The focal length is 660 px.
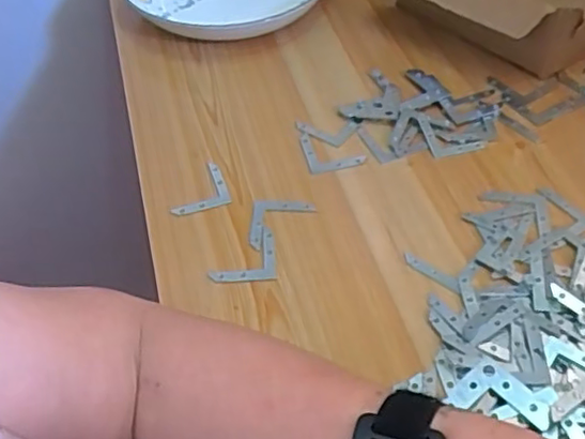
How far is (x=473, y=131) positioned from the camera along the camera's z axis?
0.51 meters

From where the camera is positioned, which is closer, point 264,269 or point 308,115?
point 264,269

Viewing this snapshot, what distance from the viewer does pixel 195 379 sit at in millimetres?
289

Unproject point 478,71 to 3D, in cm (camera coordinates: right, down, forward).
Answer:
(15.8, -12.6, 55.9)

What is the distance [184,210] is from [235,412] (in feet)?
0.67

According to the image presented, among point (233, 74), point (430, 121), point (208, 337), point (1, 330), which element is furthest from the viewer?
point (233, 74)

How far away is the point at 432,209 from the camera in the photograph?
1.466 feet

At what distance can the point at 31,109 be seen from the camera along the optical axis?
809mm

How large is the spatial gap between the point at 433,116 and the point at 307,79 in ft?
0.37

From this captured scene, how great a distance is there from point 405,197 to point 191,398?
0.744 ft

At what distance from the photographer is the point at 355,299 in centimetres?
40.0

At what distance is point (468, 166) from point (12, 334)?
1.104 feet

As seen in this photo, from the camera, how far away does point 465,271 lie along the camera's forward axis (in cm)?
41.1

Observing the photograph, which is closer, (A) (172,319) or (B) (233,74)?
(A) (172,319)

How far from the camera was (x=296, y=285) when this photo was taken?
1.348 feet

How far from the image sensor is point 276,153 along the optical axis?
0.49 m

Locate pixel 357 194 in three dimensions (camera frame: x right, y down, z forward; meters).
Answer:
(0.045, -0.018, 0.459)

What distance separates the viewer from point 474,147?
0.50 m

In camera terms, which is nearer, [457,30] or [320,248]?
[320,248]

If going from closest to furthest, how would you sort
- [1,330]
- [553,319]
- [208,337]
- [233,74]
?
[1,330]
[208,337]
[553,319]
[233,74]

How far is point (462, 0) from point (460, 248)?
234 mm

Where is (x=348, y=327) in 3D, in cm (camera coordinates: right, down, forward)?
(3.3, 6.3, 38.7)

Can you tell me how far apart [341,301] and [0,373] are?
0.692 ft
